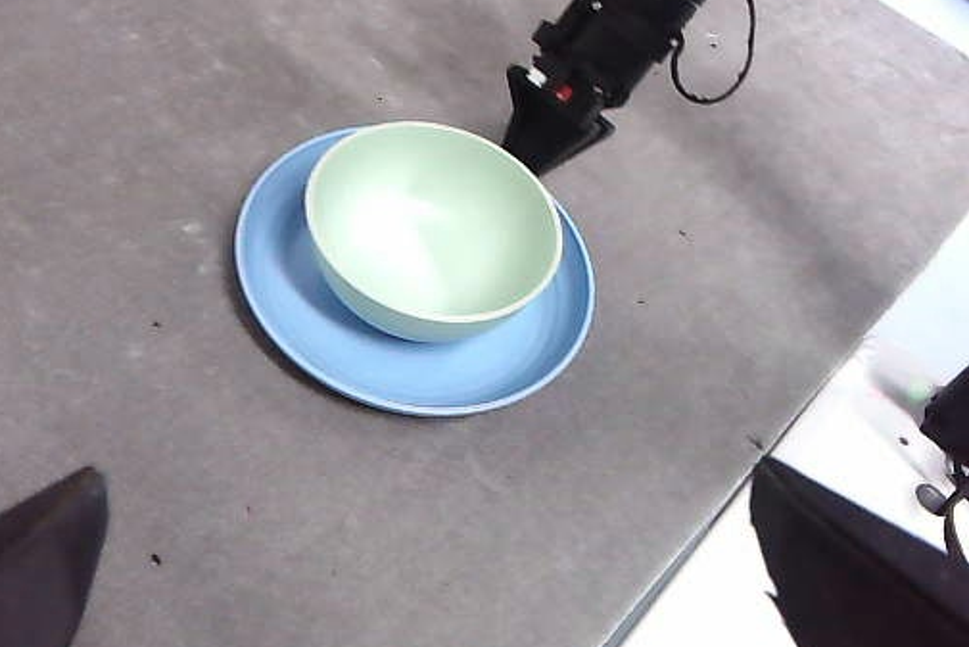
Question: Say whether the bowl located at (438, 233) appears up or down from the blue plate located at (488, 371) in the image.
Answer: up

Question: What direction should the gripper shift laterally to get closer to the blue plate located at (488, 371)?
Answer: right

